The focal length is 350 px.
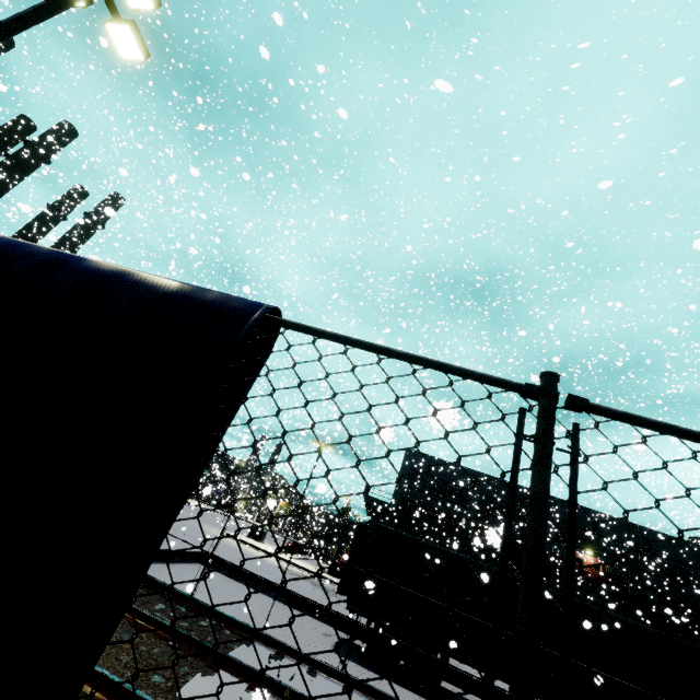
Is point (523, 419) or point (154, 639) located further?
point (154, 639)

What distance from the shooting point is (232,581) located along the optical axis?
1477 cm

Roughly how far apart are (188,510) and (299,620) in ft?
109

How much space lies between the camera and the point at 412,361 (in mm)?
1399

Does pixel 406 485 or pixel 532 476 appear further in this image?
pixel 406 485

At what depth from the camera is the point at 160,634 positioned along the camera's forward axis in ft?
19.0

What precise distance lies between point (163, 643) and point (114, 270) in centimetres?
676

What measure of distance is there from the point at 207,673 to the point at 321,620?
11.0 metres

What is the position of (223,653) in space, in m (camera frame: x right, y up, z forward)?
(-2.04, -4.90, 5.65)

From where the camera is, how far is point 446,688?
12.2 m

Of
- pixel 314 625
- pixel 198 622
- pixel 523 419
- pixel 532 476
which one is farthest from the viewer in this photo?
pixel 314 625

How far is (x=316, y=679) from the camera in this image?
6.76m

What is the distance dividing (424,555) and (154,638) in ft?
28.9

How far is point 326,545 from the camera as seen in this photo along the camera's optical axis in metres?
45.1

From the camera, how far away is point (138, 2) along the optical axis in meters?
6.92

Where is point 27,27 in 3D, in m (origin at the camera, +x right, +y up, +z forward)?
(-5.57, 5.57, 6.05)

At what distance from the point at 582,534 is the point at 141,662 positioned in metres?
44.8

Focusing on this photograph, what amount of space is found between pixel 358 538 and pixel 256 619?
457 cm

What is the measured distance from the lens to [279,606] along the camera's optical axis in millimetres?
13828

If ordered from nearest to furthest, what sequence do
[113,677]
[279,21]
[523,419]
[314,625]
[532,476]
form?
1. [532,476]
2. [523,419]
3. [279,21]
4. [113,677]
5. [314,625]

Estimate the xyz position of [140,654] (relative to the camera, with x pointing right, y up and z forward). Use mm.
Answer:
(-3125, -4545, 5223)

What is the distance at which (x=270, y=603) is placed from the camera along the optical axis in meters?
13.8

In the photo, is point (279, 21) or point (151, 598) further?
point (151, 598)
